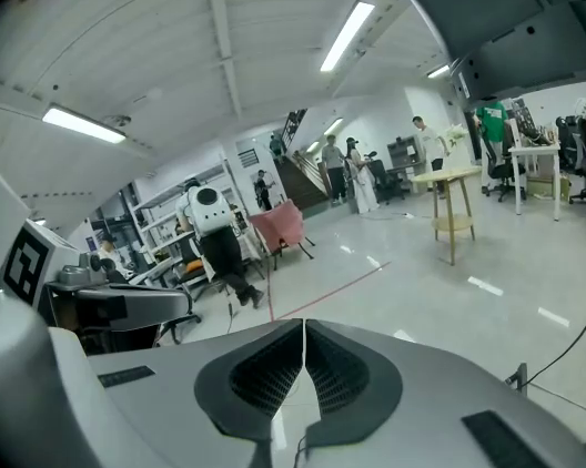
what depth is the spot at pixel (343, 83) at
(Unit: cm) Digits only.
249.6
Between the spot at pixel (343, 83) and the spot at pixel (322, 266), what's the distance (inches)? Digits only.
133.3
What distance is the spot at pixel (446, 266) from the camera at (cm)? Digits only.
102.0
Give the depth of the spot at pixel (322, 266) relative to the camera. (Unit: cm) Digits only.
191.1
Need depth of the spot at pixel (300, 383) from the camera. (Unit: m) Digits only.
0.732
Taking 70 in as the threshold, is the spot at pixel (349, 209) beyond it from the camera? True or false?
true
